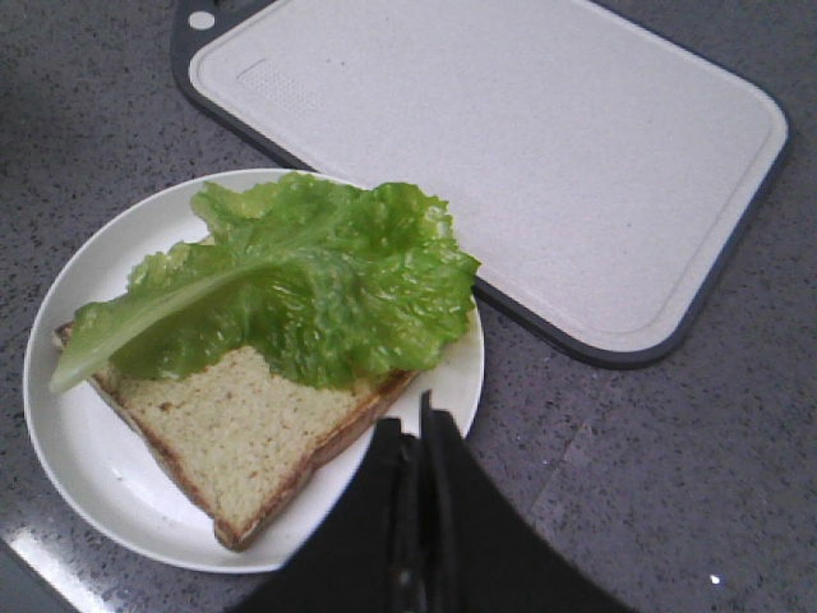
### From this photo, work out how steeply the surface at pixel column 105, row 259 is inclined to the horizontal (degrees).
50

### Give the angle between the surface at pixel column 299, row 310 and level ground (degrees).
34

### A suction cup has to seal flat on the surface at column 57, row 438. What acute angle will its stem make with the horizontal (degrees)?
36

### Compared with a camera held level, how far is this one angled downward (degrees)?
59

